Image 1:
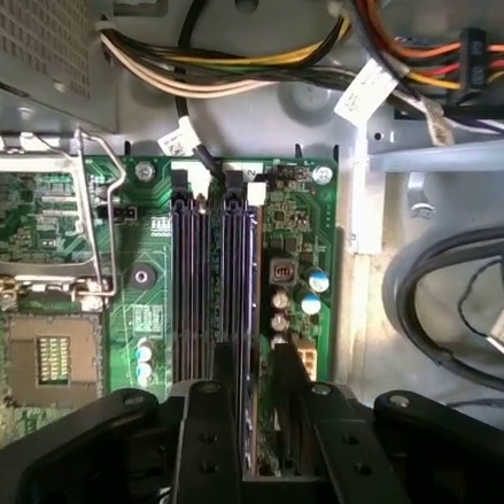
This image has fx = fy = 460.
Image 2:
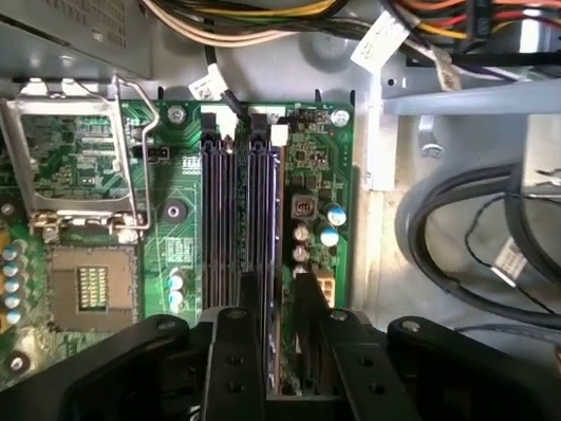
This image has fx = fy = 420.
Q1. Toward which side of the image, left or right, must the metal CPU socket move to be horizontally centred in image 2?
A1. right

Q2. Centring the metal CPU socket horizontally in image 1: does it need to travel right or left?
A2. right

